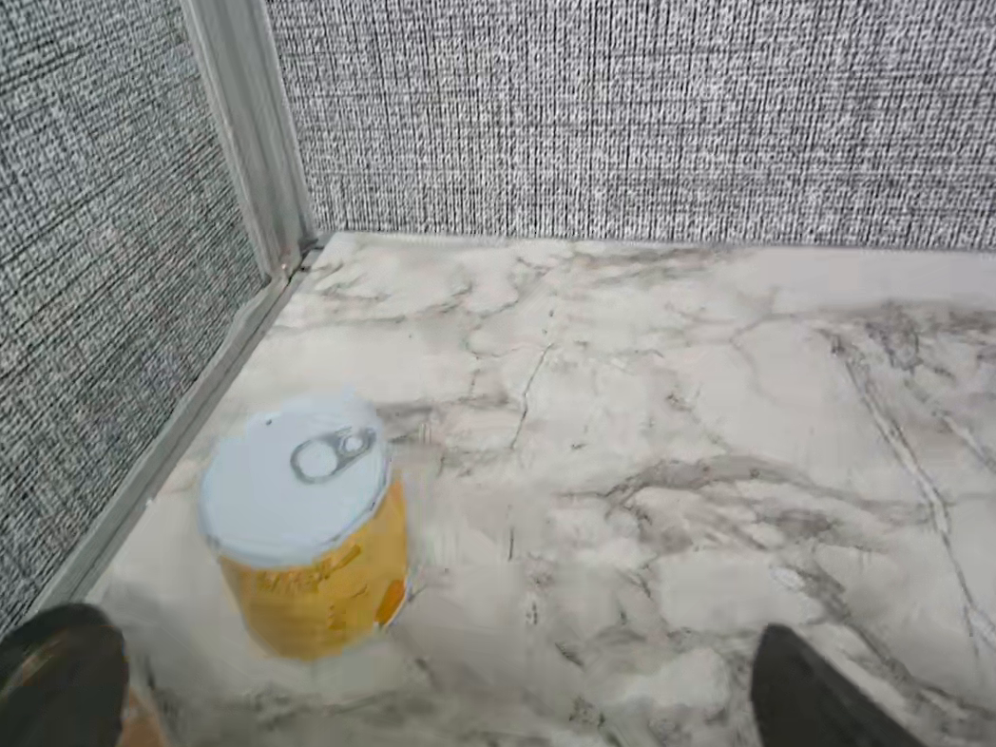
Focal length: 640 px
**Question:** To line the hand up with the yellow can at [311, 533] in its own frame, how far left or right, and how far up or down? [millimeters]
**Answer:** left: 39mm, down: 80mm

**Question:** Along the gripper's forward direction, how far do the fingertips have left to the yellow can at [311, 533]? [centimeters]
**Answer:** about 9.9cm

